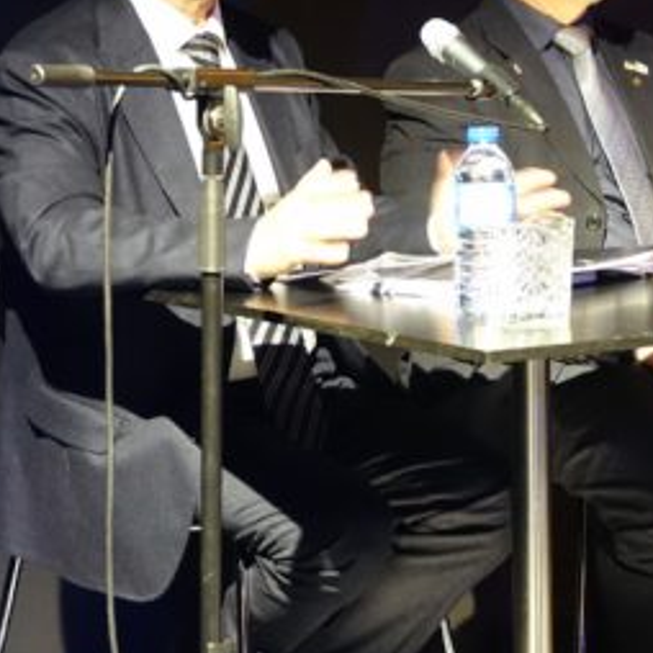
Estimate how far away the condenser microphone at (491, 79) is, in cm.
391.6
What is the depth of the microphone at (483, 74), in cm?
391.6
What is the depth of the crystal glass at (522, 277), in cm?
355.5
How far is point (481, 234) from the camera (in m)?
3.609
